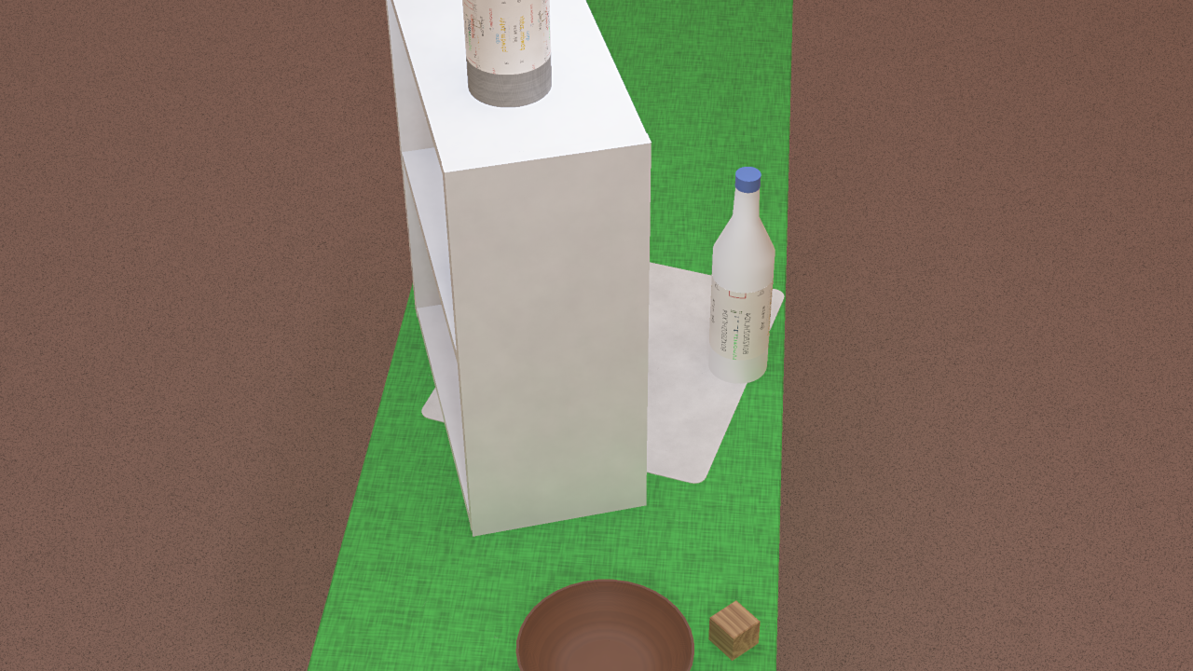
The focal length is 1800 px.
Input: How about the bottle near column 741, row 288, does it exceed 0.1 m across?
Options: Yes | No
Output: No
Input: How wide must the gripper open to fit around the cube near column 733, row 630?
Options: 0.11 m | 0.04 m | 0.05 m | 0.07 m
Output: 0.05 m
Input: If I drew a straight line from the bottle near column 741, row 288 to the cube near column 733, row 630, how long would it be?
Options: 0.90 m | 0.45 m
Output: 0.45 m
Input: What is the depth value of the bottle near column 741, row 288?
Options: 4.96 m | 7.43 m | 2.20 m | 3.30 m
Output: 2.20 m
